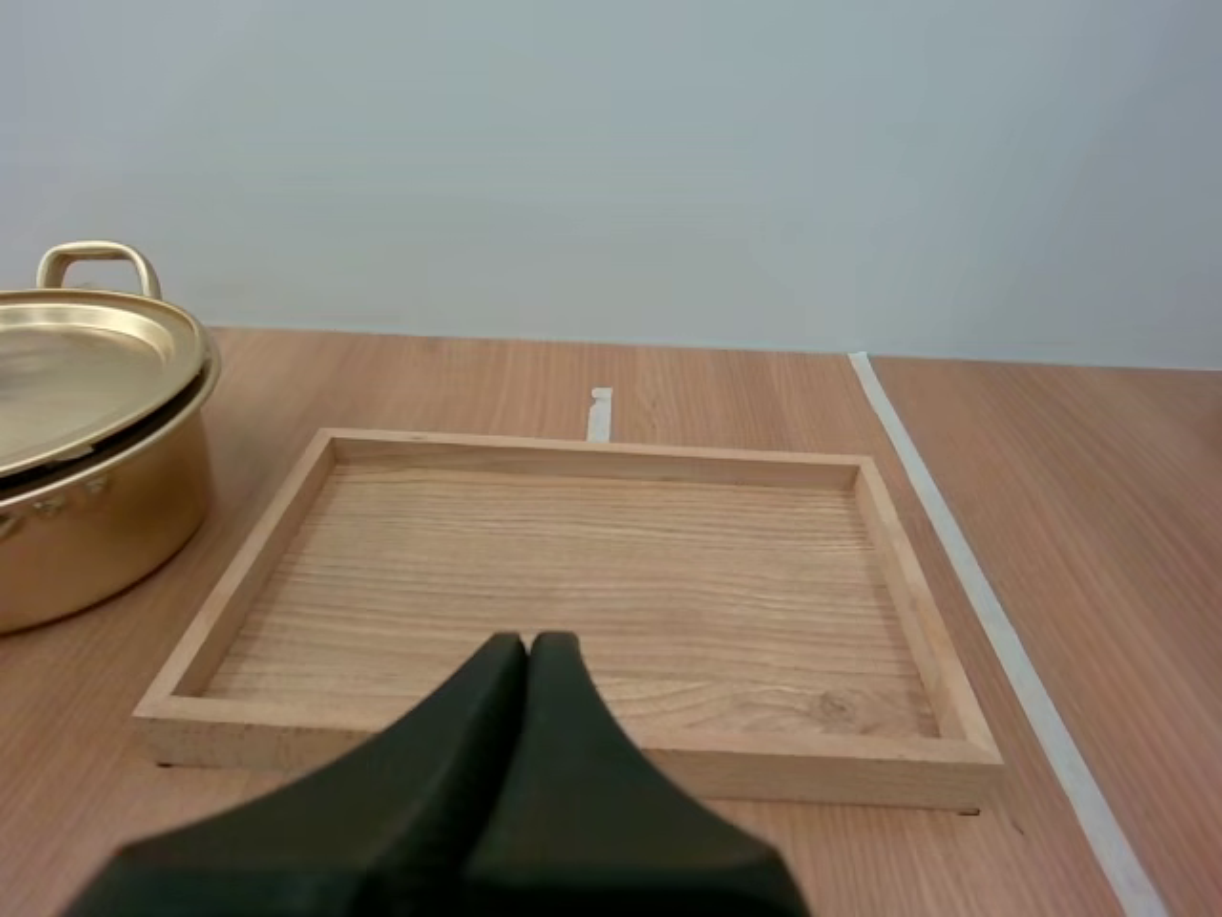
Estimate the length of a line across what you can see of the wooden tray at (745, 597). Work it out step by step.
Physical size ≈ 25.8 cm
Edges: (211, 595), (947, 635)
Apparent size = √((947 − 211)² + (635 − 595)²) = 737 px
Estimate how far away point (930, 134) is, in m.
0.397
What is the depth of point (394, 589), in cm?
28.5
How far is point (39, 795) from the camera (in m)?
0.221
